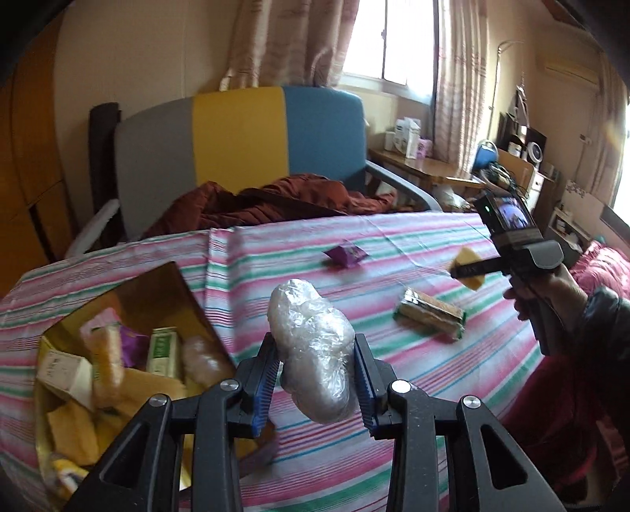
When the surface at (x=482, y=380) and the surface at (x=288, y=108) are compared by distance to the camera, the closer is the surface at (x=482, y=380).
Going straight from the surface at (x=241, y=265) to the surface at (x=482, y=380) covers 16 in.
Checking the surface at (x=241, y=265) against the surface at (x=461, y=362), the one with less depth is the surface at (x=461, y=362).
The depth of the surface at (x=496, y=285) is 15 in.
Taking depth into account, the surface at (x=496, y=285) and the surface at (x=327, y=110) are 37 in apart.
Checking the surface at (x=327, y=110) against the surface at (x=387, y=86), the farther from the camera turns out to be the surface at (x=387, y=86).
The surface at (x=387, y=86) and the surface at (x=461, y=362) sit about 63 in from each other.
